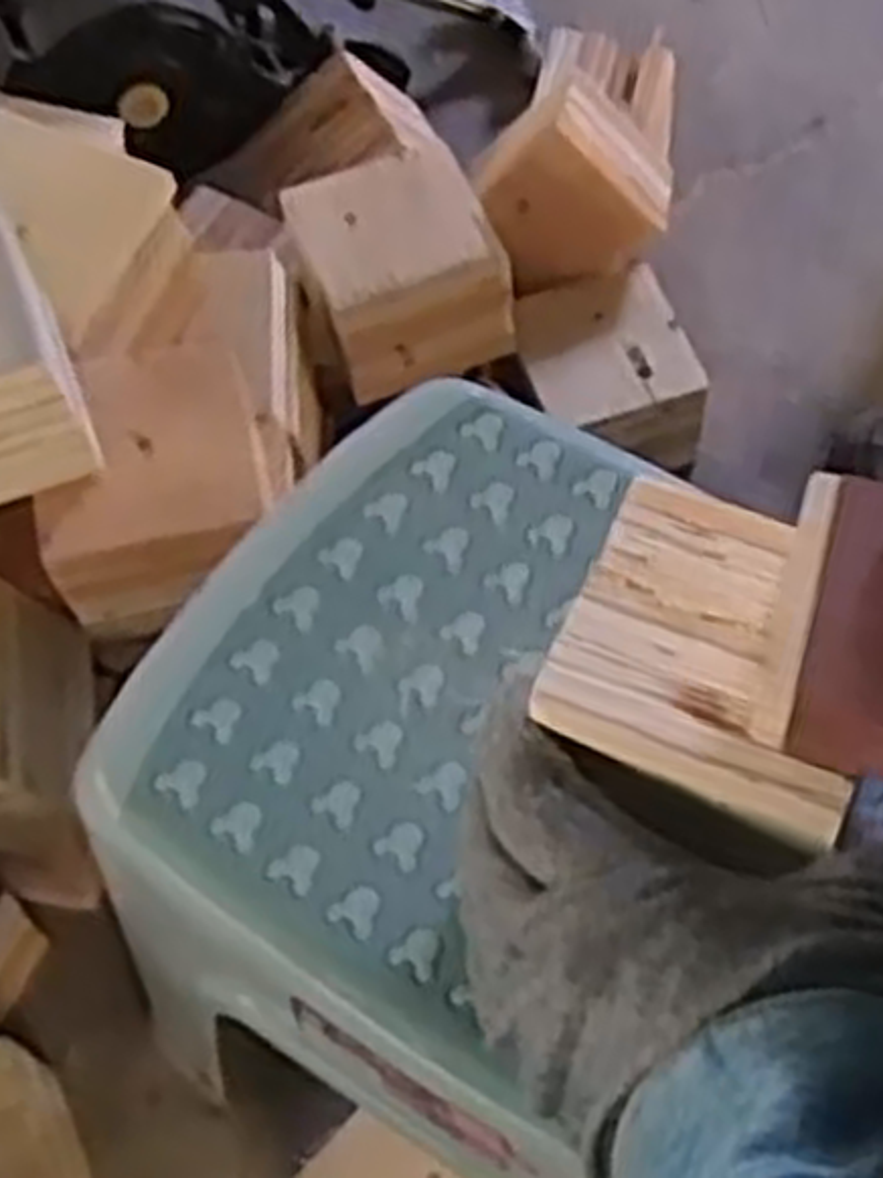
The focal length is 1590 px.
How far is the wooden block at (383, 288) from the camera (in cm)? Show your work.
Opposite edges: (375, 158), (454, 376)
Real size ≈ 12.3 cm
Size in pixels = √((454 − 375)² + (376 − 158)²) = 232 px
Distance from the camera = focal length × real size ÷ size in pixels = 1590 × 12.3 ÷ 232 = 84.3 cm
